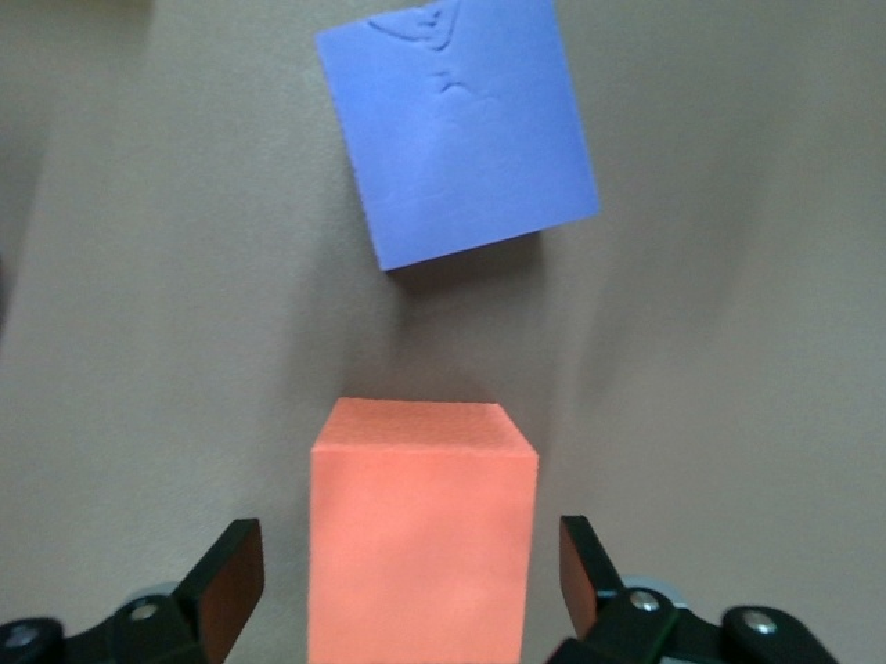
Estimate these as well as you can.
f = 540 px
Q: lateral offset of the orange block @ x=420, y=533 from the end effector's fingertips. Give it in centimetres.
0.4 cm to the right
